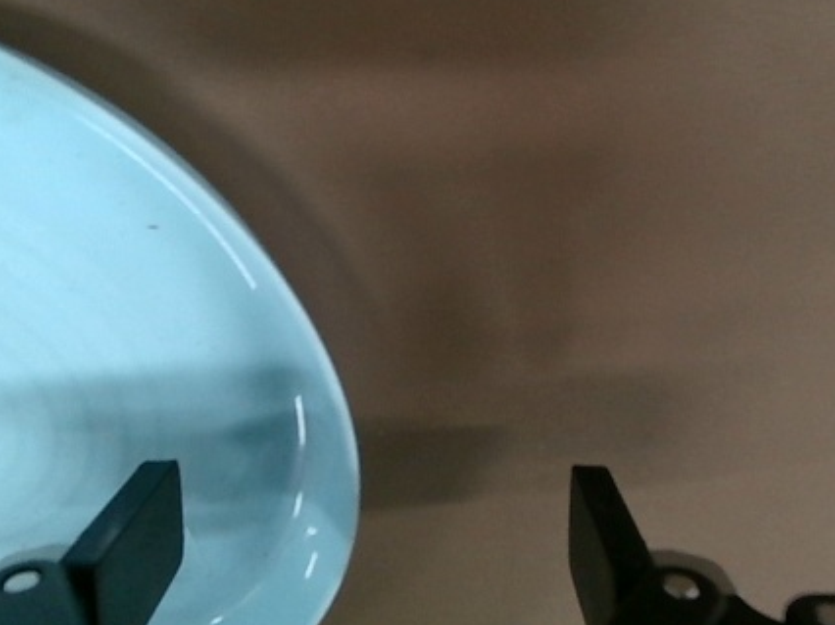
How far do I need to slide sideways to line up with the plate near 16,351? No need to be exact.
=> Left by 7 cm.
